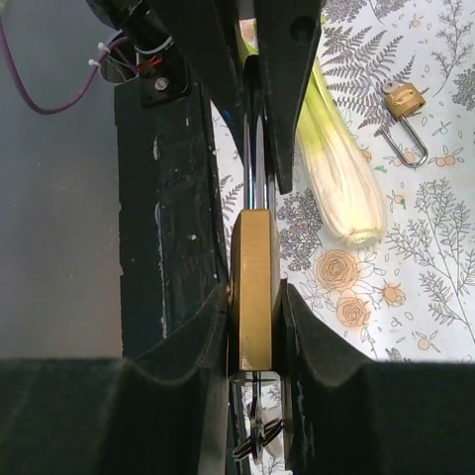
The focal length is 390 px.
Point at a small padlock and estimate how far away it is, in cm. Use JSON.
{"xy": [403, 99], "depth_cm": 37.6}
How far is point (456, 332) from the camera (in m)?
0.319
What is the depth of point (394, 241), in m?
0.355
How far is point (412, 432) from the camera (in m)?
0.031
